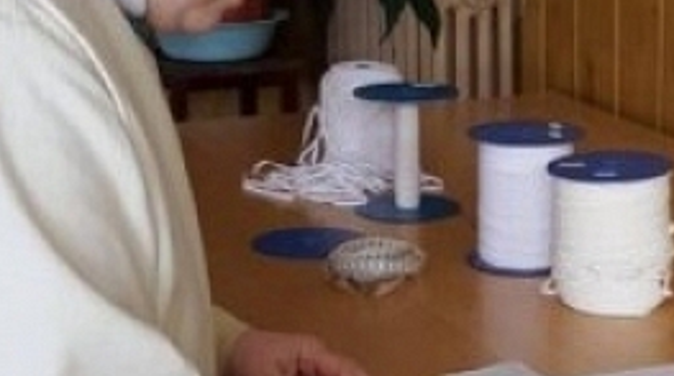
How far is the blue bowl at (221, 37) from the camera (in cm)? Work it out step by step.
Opposite edges: (154, 39), (287, 15)
Physical span ~ 23.6 cm
Apparent span = sqrt((287 - 154)**2 + (39 - 15)**2) = 135 px
Focal length ~ 1690 px
Distance = focal length * physical span / apparent span = 1690 * 23.6 / 135 = 295.4 cm
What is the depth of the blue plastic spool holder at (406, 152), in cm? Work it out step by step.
Opposite edges: (406, 81), (406, 223)
Physical span ~ 15.5 cm
Apparent span = 223 - 81 = 142 px
Distance = focal length * physical span / apparent span = 1690 * 15.5 / 142 = 184.5 cm
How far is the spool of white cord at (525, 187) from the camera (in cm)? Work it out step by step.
Opposite edges: (524, 118), (524, 275)
Physical span ~ 15.3 cm
Apparent span = 275 - 118 = 157 px
Distance = focal length * physical span / apparent span = 1690 * 15.3 / 157 = 164.7 cm
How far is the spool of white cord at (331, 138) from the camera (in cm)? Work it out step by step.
Opposite edges: (241, 179), (392, 179)
Physical span ~ 17.5 cm
Apparent span = 392 - 241 = 151 px
Distance = focal length * physical span / apparent span = 1690 * 17.5 / 151 = 195.9 cm
